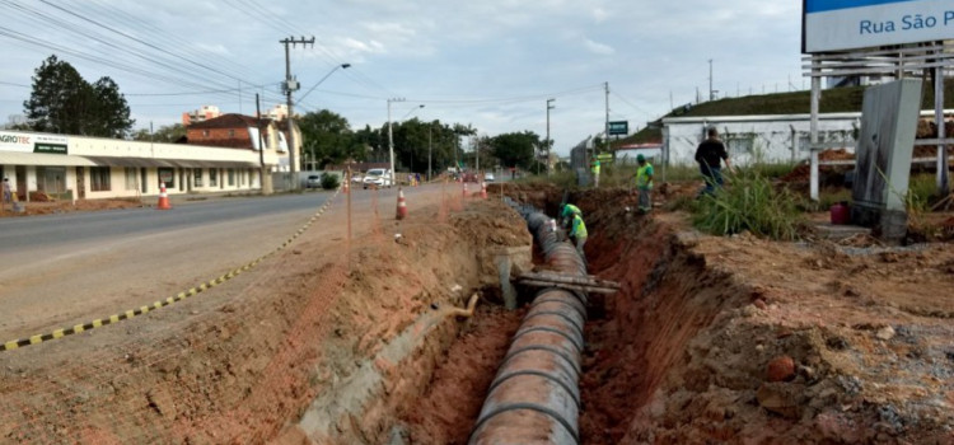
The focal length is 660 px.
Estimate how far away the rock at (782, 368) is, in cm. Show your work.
Opposite edges: (765, 368), (796, 368)
Physical size ≈ 17.7 cm
Size in the image = 796 − 765 = 31 px
Distance from the camera = focal length × physical size / size in the image = 660 × 17.7 / 31 = 376.8 cm
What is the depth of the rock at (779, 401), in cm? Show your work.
Opposite edges: (756, 398), (803, 398)
Physical size ≈ 25.8 cm
Size in the image = 803 − 756 = 47 px
Distance from the camera = focal length × physical size / size in the image = 660 × 25.8 / 47 = 362.3 cm
